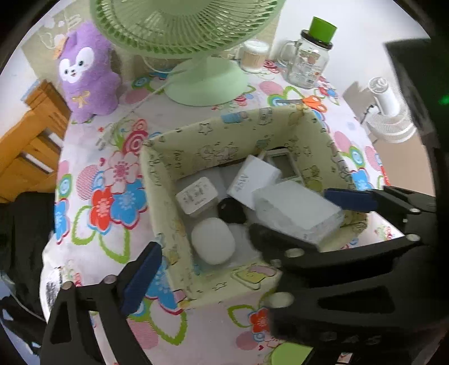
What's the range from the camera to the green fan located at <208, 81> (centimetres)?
I'd estimate 27.4cm.
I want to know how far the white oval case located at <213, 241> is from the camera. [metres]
0.190m from the camera.
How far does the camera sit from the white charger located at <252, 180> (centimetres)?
About 19.7cm.
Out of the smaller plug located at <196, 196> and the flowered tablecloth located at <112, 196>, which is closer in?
The smaller plug is in front.
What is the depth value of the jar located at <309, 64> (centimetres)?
About 25.2cm from the camera.
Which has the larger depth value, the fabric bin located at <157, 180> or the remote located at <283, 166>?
The more distant is the remote.
